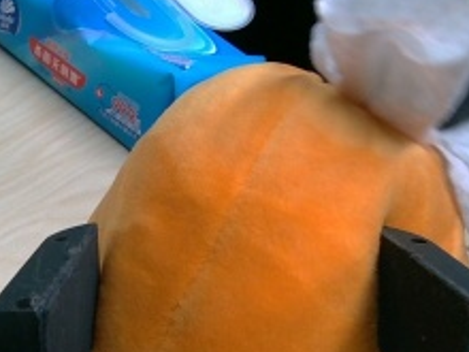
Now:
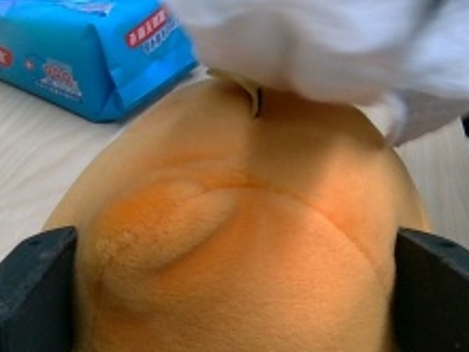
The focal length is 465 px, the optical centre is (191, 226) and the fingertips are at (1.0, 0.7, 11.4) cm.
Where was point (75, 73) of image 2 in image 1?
[141, 112]
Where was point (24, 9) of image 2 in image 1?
[111, 43]
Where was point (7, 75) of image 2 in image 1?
[74, 97]
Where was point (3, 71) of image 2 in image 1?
[71, 92]
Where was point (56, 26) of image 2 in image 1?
[136, 66]
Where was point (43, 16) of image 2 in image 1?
[127, 54]
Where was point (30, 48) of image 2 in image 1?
[106, 78]
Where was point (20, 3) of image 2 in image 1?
[108, 37]
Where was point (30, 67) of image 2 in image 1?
[100, 95]
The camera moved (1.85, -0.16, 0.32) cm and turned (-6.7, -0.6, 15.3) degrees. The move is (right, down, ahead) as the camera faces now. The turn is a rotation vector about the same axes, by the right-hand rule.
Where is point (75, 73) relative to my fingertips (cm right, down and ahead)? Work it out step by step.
In image 1: (141, 112)
Lens distortion: small
Without the rotation = (141, 112) rotated by (6.7, 0.6, -15.3) degrees = (108, 71)
Parallax in x = 108 - 75 = 33 px
Pixels from centre = 108 - 191 = -83 px
Depth = (focal length · move right - pixels from centre · move ahead) / parallax = (465 · 1.85 - (-83) · 0.32) / 33 = (860.25 - (-26.56)) / 33 = 886.81 / 33 = 26.9 cm
Right of the camera = (x - centre x) · depth / focal length = (75 - 191) · 26.9 / 465 = -6.7 cm
Down from the camera = (y - centre y) · depth / focal length = (73 - 226) · 26.9 / 465 = -8.9 cm
Offset = (right, down, depth) - fingertips = (-6.7, -8.9, 26.9) - (1.0, 0.7, 11.4) = (-7.7, -9.6, 15.5) cm
Between the fingers? no
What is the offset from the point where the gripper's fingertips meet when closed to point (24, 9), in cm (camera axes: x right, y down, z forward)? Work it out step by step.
In image 1: (111, 43)
Lens distortion: small
Without the rotation = (111, 43) rotated by (6.7, 0.6, -15.3) degrees = (57, 7)
Parallax in x = 57 - 24 = 33 px
Pixels from centre = 57 - 191 = -134 px
Depth = (focal length · move right - pixels from centre · move ahead) / parallax = (465 · 1.85 - (-134) · 0.32) / 33 = (860.25 - (-42.88)) / 33 = 903.13 / 33 = 27.4 cm
Right of the camera ≈ -10.0 cm
Down from the camera ≈ -12.9 cm
Offset = (right, down, depth) - fingertips = (-10.0, -12.9, 27.4) - (1.0, 0.7, 11.4) = (-11.0, -13.6, 16.0) cm
Between the fingers? no
